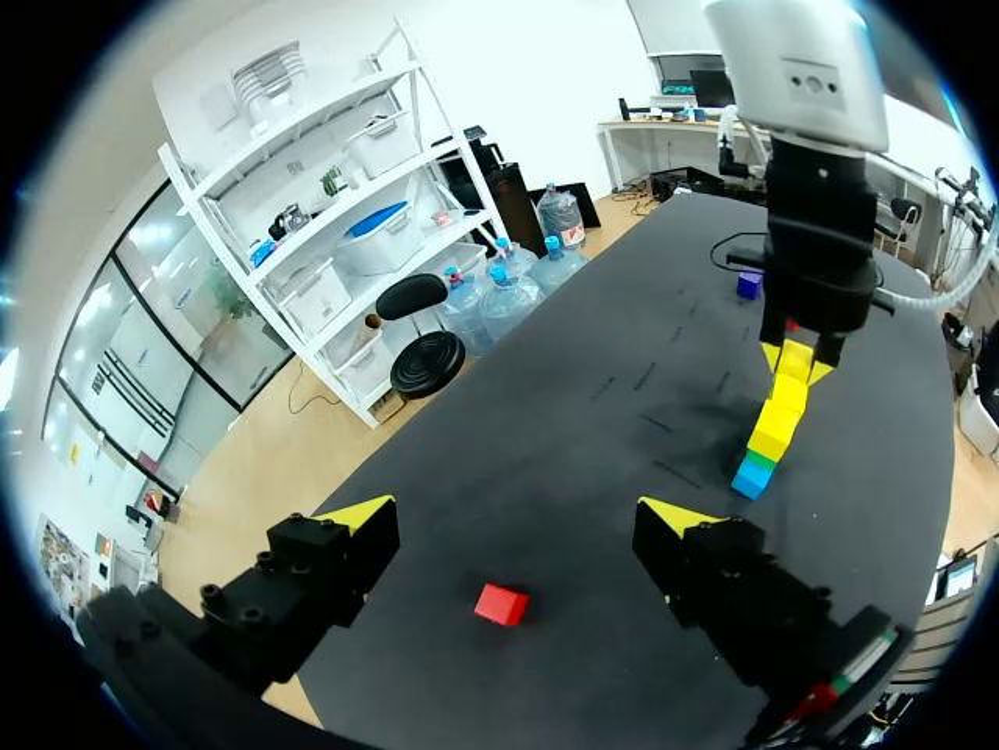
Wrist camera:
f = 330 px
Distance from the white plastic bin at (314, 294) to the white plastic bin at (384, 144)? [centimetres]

around 70 centimetres

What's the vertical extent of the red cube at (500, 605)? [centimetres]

around 3 centimetres

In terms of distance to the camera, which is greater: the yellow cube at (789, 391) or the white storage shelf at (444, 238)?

the white storage shelf

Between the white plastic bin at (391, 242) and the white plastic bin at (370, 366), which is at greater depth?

the white plastic bin at (370, 366)

